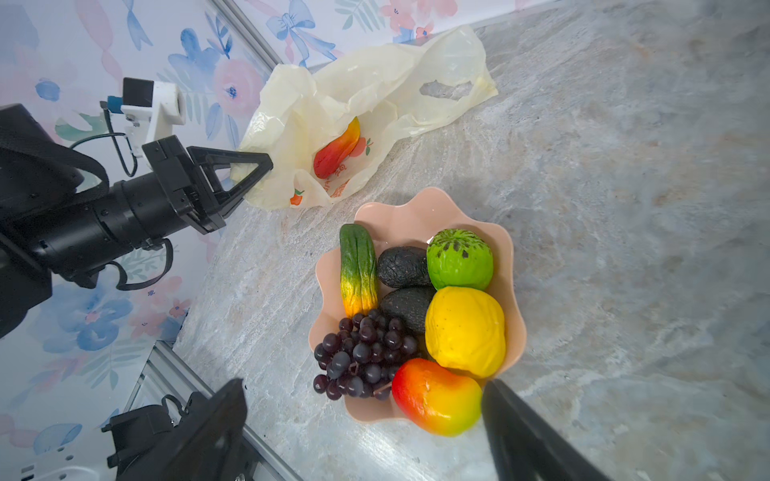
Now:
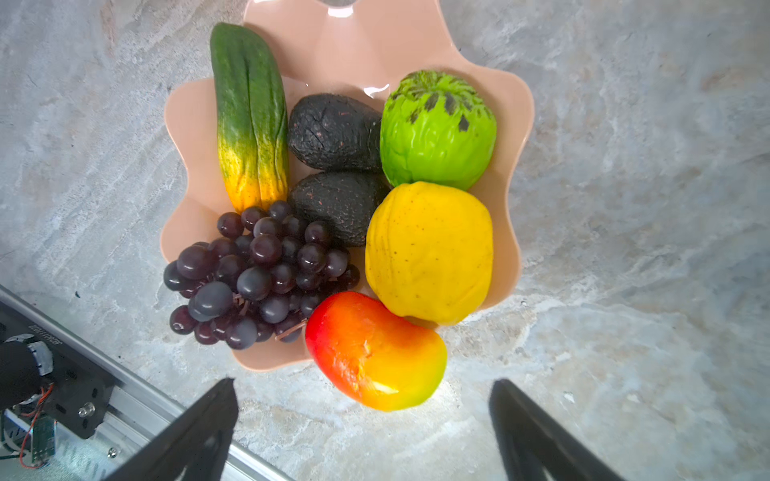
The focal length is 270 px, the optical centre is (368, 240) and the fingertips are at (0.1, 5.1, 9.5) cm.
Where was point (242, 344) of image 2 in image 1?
[355, 392]
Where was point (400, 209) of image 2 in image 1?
[438, 302]
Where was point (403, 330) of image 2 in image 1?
[449, 377]
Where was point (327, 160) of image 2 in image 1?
[399, 281]
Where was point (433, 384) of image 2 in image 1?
[473, 412]
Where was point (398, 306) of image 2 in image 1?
[443, 360]
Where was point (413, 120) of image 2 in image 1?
[439, 255]
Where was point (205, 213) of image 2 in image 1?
[331, 321]
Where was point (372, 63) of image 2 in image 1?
[421, 227]
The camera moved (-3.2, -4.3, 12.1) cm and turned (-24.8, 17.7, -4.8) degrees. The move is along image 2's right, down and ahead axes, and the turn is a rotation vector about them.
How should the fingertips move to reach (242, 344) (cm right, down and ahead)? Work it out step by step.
Same point in image 1: (355, 392)
Lens distortion: small, but non-square pixels can throw off triangulation
Estimated depth ~ 15.6 cm
Right of the camera ~ -7.3 cm
Down from the camera ~ 5.6 cm
Offset = (right, down, depth) - fingertips = (-7.3, 5.6, 15.6) - (0.1, 5.1, 9.5) = (-7.4, 0.5, 6.1) cm
If I closed now, would that point be between the fingertips? no
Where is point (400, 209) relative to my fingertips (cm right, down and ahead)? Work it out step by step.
Same point in image 1: (438, 302)
Lens distortion: small
With the camera's turn undone = (438, 302) rotated by (24.8, -17.7, 4.8) degrees = (351, 184)
Shift in x = 351 - 400 = -49 px
Pixels from centre = 351 - 368 = -17 px
Depth = (focal length * move right - pixels from centre * move ahead) / shift = (270 * (-3.2) - (-17) * 12.1) / (-49) = (-864 - (-205.7)) / (-49) = -658.3 / (-49) = 13.4 cm
Right of the camera = (x - centre x) * depth / focal length = (400 - 368) * 13.4 / 270 = 1.6 cm
Down from the camera = (y - centre y) * depth / focal length = (209 - 240) * 13.4 / 270 = -1.5 cm
Offset = (right, down, depth) - fingertips = (1.6, -1.5, 13.4) - (0.1, 5.1, 9.5) = (1.5, -6.6, 3.9) cm
If I closed now, would that point be between the fingertips? no
